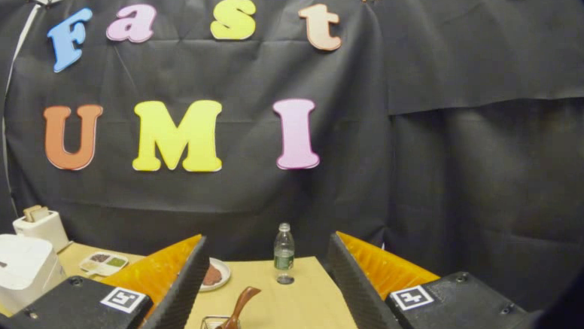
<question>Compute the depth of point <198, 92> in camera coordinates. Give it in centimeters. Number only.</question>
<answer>81.1</answer>
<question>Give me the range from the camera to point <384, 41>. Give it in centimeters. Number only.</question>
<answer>91.7</answer>
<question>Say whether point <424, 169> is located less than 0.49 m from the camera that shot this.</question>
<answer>No.</answer>
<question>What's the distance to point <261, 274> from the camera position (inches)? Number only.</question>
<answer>27.6</answer>
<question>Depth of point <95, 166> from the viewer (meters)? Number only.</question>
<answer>0.699</answer>
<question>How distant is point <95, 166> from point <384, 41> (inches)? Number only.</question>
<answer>54.1</answer>
